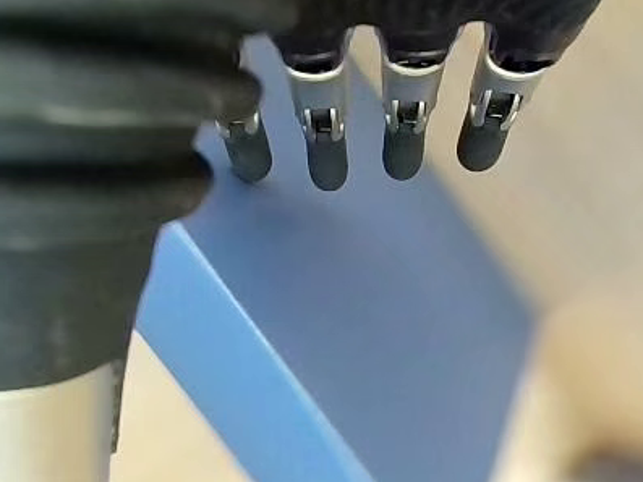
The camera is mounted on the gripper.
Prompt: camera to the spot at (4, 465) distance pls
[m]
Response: 0.072 metres

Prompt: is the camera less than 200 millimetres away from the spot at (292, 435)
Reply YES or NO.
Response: YES

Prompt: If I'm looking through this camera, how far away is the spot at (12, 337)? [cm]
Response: 6.4 centimetres

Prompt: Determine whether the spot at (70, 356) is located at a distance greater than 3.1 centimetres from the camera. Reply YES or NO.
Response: YES

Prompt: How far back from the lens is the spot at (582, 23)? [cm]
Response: 9.4 centimetres

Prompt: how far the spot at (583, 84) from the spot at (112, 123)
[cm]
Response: 25.7 centimetres

